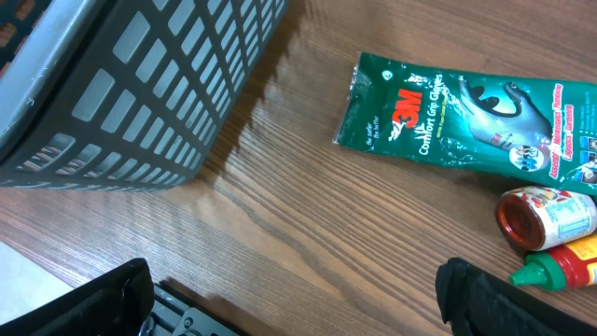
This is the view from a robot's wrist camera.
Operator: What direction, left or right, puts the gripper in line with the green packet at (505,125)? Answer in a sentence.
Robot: From the hand's current position, the green packet at (505,125) is to the right.
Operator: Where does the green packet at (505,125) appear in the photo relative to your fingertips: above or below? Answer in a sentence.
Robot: The green packet at (505,125) appears above the fingertips in the photo.
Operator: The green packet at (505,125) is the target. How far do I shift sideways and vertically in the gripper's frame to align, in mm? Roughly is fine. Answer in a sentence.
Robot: The alignment correction needed for the green packet at (505,125) in the tool frame is 235 mm to the right and 34 mm down.
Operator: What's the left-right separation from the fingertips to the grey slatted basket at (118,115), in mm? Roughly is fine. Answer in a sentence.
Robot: The sideways correction needed to align the end effector with the grey slatted basket at (118,115) is 106 mm to the left.
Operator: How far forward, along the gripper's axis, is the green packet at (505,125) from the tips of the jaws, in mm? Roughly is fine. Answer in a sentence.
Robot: Along the gripper's pointing direction, the green packet at (505,125) lies ahead of the fingertips by 259 mm.
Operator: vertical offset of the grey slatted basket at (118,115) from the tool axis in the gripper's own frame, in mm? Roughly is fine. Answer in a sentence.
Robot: For the arm to point straight at the grey slatted basket at (118,115), its up/down shift in the gripper's own frame is 22 mm up.
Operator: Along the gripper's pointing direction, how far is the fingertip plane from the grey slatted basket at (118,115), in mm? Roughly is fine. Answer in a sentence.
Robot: The grey slatted basket at (118,115) lies ahead of the gripper tips, along the gripper axis, by 103 mm.
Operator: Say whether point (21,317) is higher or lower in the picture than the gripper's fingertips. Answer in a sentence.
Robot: In the picture, point (21,317) appears lower than the gripper's fingertips.
